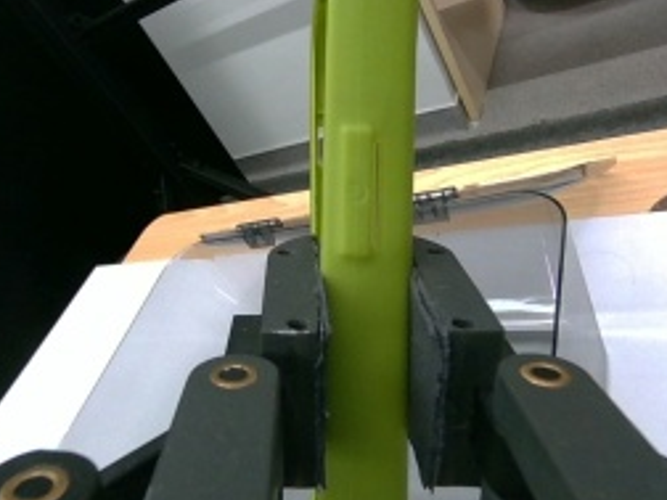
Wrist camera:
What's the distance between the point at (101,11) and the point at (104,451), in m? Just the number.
1.302
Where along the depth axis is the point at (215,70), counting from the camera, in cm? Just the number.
166.0
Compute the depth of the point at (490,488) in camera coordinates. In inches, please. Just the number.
2.9
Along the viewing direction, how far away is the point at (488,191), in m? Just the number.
0.259
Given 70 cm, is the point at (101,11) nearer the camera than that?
No.
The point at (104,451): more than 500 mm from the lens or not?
No.
